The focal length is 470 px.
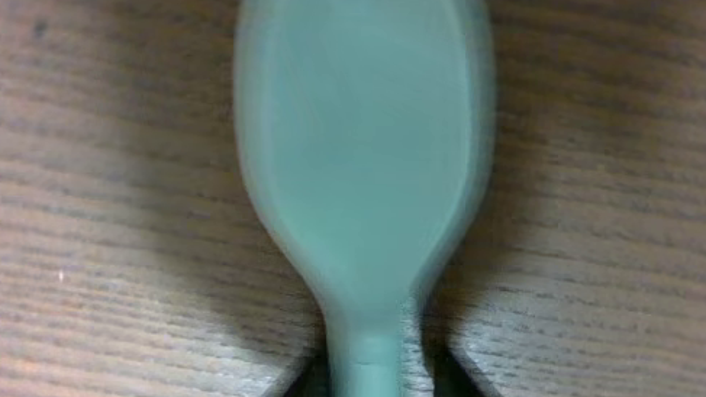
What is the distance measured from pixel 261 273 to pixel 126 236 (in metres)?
0.024

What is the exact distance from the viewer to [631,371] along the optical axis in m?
0.095

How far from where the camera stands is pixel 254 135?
7.0 cm

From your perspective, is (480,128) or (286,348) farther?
(286,348)

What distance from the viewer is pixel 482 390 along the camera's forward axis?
7.1 cm

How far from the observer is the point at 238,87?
6.9cm

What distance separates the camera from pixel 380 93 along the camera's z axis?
0.065 metres

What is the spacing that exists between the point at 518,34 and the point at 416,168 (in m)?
0.025

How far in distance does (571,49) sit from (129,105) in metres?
0.067

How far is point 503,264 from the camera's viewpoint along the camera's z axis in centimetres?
8.4

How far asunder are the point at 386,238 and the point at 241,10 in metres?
0.039

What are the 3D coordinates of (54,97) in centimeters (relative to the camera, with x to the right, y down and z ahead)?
(-4.5, -1.5, 7.3)

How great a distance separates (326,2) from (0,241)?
70 millimetres

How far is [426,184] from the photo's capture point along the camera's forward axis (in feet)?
0.230

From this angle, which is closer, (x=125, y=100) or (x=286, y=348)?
(x=125, y=100)

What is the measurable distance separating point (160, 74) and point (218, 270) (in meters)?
0.035

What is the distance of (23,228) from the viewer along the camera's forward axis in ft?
0.272

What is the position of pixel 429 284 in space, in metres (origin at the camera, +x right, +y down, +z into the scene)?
(0.014, 0.016, 0.086)

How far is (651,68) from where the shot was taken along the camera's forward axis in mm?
69

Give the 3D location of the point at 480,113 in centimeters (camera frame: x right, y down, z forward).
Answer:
(1.9, -1.3, 6.9)
